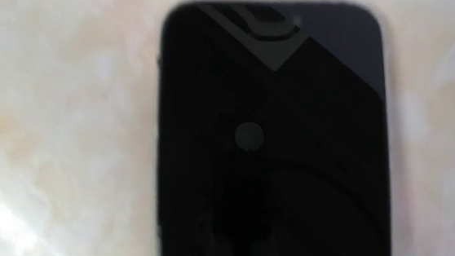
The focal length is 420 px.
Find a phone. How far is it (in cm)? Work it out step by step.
Pixel: (274, 177)
Endpoints: (158, 163), (387, 163)
Apparent span = 387 - 158 = 229 px
Actual span ~ 7.3 cm
Distance = focal length * actual span / apparent span = 420 * 7.3 / 229 = 13.4 cm
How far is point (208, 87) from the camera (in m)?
0.128
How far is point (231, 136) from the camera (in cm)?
12.7
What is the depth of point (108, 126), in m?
0.132
